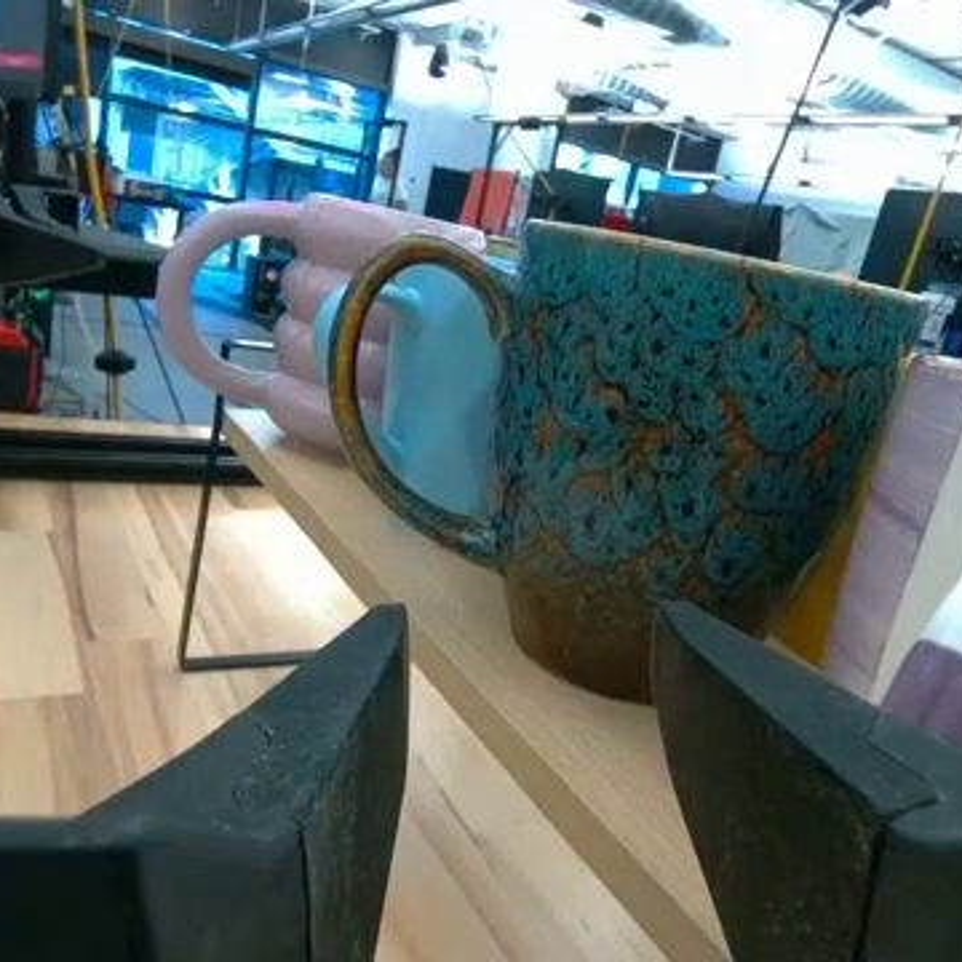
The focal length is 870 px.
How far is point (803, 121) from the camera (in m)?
4.144
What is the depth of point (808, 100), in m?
4.135
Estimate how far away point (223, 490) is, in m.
0.747
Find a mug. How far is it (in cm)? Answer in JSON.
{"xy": [698, 362], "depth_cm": 19.1}
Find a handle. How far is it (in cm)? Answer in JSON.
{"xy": [460, 533], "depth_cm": 25.2}
